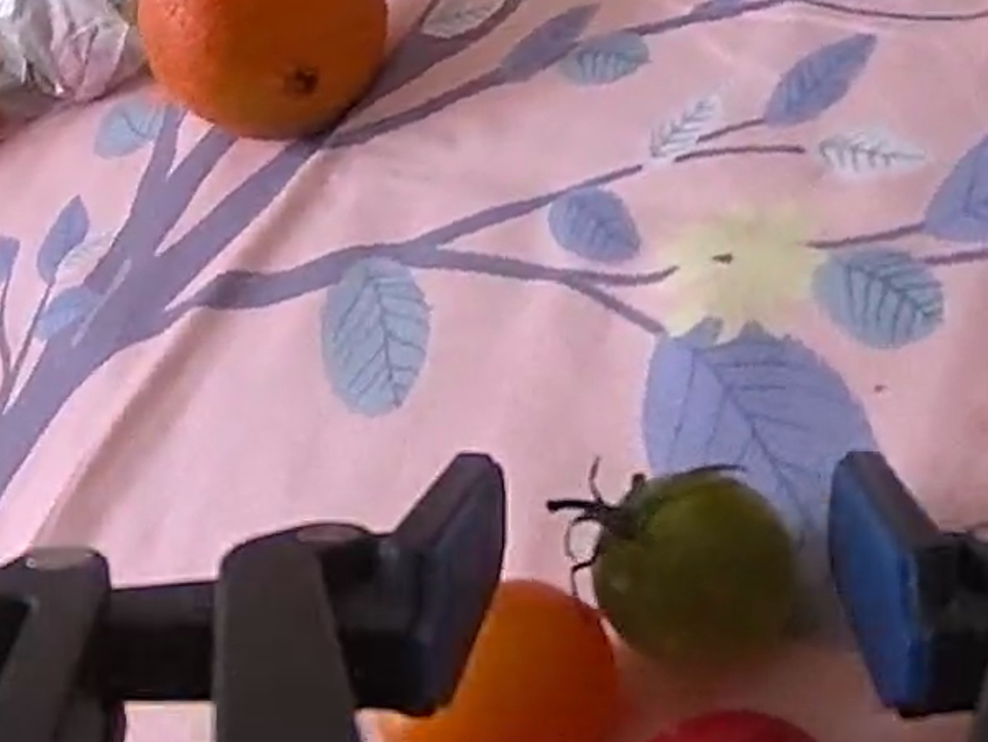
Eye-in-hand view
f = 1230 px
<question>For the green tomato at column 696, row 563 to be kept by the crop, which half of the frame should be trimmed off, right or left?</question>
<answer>left</answer>
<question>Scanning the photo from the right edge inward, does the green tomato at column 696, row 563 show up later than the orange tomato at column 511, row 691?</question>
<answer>no</answer>
